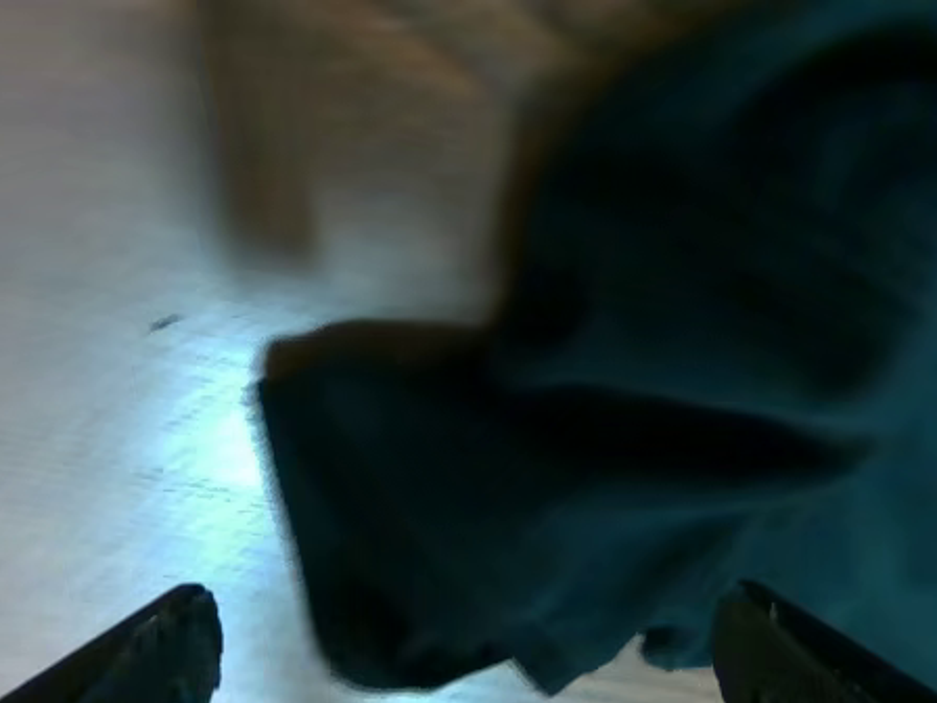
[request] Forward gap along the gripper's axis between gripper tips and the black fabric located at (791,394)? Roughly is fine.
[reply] 46 mm
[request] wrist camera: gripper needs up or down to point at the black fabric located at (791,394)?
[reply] up
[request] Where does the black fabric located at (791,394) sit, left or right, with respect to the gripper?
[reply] right
